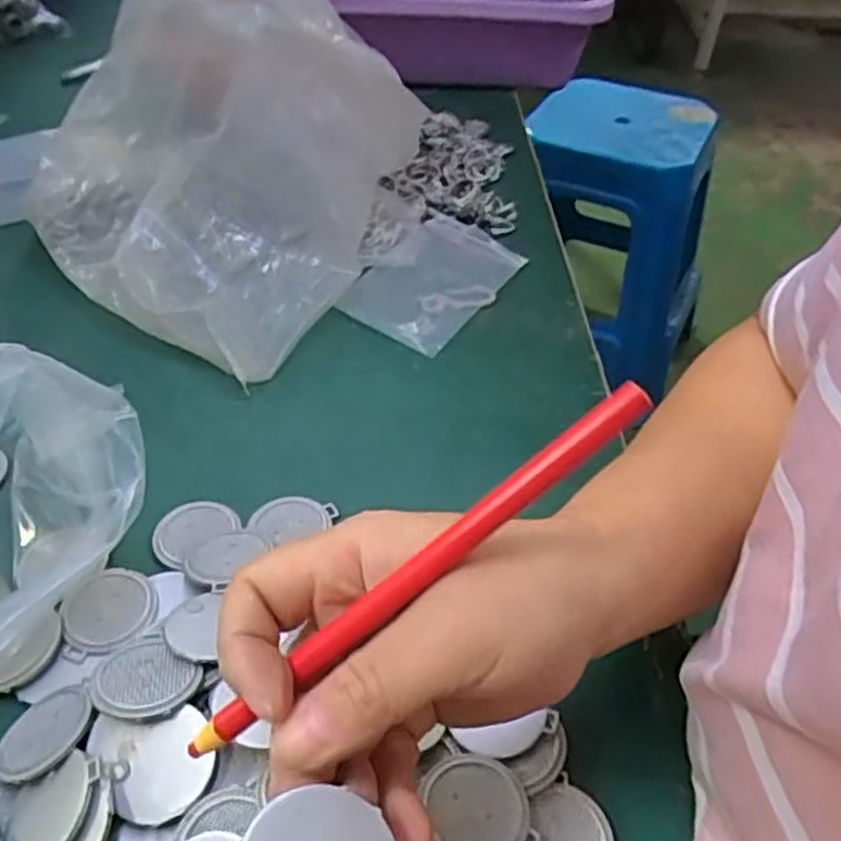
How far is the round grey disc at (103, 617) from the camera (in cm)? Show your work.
Edges: (60, 611), (157, 611)
Actual size parallel to the image plane ≈ 4.3 cm
Apparent size = 157 - 60 = 97 px
Focal length ≈ 790 px
Depth = focal length · actual size / apparent size = 790 · 4.3 / 97 = 35.0 cm
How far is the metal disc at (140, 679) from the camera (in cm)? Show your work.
Edges: (90, 679), (202, 679)
Actual size parallel to the image plane ≈ 4.3 cm
Apparent size = 202 - 90 = 112 px
Depth = focal length · actual size / apparent size = 790 · 4.3 / 112 = 30.3 cm
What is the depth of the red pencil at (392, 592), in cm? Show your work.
Edges: (191, 758), (642, 389)
Actual size parallel to the image plane ≈ 16.1 cm
Apparent size = √((642 - 191)² + (758 - 389)²) = 583 px
Depth = focal length · actual size / apparent size = 790 · 16.1 / 583 = 21.8 cm
